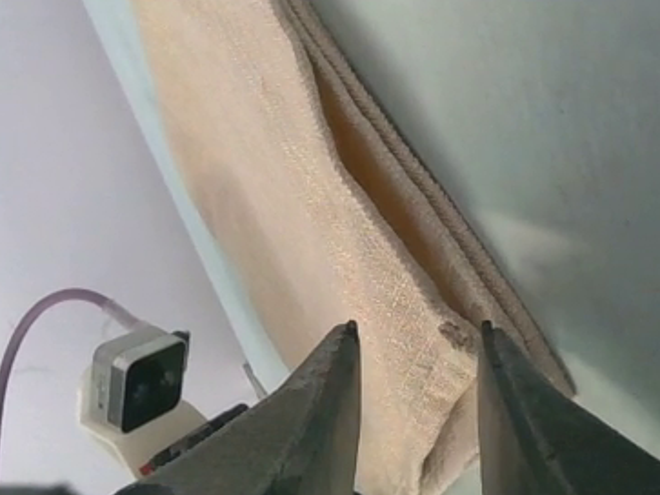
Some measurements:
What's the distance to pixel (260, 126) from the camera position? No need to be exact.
0.27 m
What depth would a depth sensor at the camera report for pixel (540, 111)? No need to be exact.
0.11 m
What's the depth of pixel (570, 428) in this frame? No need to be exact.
0.09 m
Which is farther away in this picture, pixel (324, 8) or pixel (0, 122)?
pixel (0, 122)
